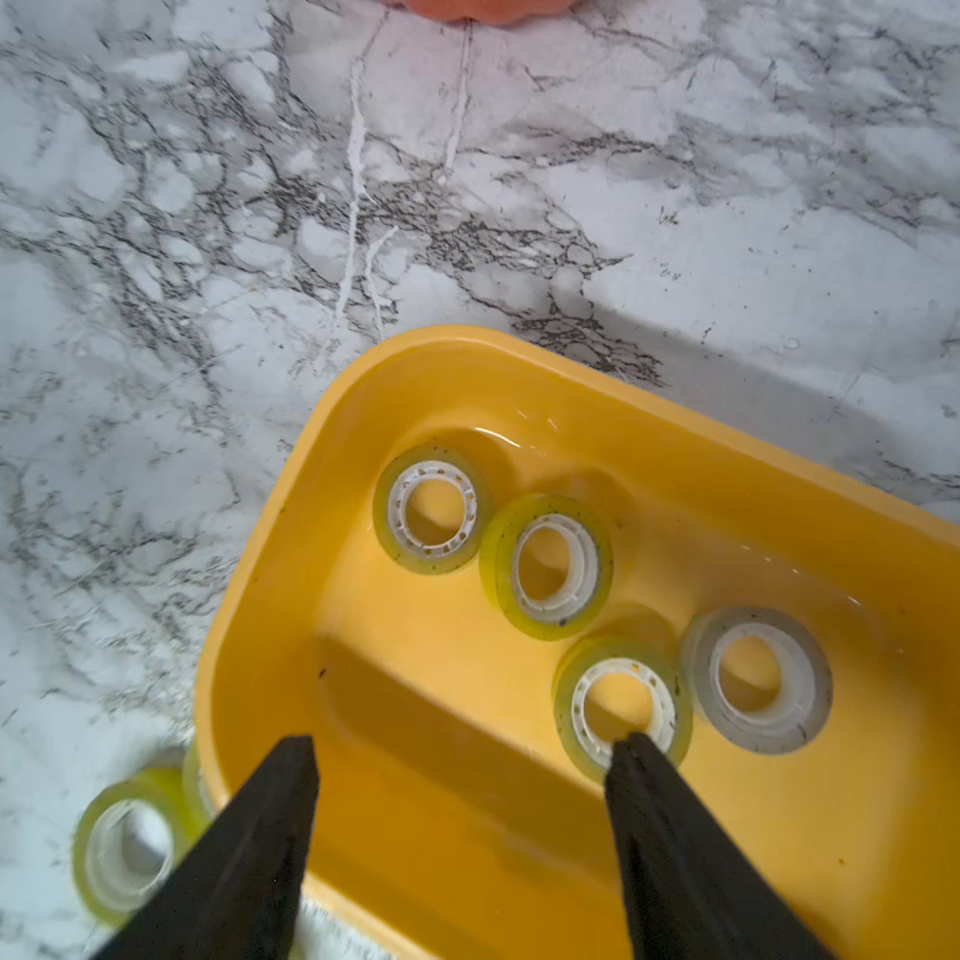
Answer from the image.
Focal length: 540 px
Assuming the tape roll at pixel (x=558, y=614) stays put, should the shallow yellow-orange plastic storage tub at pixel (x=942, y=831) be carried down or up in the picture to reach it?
up
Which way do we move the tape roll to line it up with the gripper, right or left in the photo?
left
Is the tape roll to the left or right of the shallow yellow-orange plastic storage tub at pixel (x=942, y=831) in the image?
left
